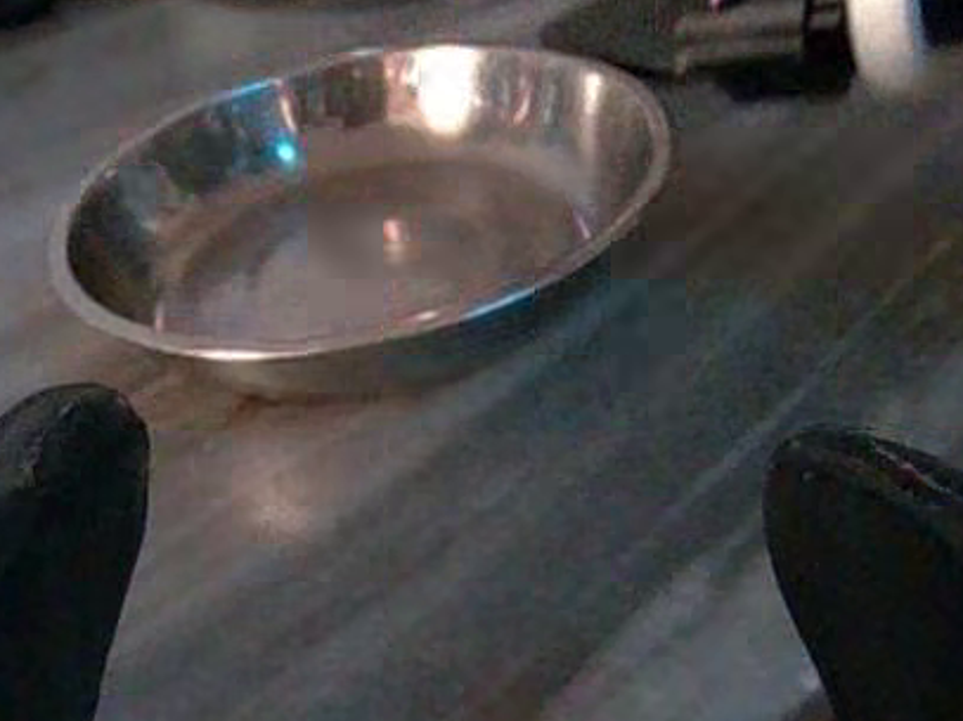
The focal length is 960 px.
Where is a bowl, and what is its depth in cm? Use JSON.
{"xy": [365, 221], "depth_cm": 27.2}
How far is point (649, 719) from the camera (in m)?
0.136
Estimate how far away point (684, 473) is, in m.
0.174
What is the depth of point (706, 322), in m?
0.210
